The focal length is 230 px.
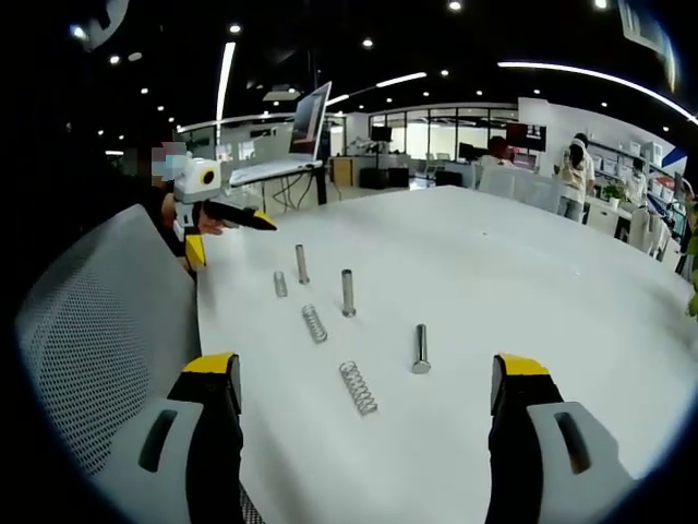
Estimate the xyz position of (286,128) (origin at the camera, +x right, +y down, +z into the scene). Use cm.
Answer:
(-172.2, -314.3, 475.2)

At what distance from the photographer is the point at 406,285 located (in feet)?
1.085

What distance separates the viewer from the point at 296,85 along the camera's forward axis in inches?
139.83

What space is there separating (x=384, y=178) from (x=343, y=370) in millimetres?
4930

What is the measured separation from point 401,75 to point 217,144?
439.9cm

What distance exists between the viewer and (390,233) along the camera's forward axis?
0.525 meters

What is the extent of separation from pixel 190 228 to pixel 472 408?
1.230 ft

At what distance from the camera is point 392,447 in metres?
0.130

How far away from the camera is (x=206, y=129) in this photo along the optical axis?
403.4cm

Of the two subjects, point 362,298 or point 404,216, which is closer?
point 362,298

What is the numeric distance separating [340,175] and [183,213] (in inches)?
201.54

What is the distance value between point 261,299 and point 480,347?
28.8 centimetres

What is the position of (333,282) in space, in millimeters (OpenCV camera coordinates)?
(-37, 35, 345)

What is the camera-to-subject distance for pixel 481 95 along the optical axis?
11.517 ft

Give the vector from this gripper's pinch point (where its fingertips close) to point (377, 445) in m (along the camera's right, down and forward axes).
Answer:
(0.011, 0.079, 0.006)

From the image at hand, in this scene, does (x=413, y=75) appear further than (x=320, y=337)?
Yes

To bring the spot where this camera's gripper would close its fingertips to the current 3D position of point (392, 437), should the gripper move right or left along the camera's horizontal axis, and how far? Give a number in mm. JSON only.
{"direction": "right", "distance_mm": 22}

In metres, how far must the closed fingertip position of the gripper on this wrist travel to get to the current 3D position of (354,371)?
0.088

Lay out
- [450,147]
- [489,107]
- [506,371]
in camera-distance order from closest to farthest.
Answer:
[506,371], [489,107], [450,147]

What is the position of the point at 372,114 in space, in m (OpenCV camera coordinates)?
(0.362, -3.602, 4.955)

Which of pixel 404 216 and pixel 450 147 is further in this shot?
pixel 450 147

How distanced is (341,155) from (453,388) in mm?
5511

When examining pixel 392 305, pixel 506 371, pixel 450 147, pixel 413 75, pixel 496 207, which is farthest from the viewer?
pixel 450 147

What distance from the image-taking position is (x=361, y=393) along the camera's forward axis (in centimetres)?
17.8

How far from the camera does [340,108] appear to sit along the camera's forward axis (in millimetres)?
4837

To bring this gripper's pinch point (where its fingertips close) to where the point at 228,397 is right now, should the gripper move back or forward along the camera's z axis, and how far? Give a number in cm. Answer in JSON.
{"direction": "back", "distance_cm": 6.1}

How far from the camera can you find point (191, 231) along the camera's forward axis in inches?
9.65
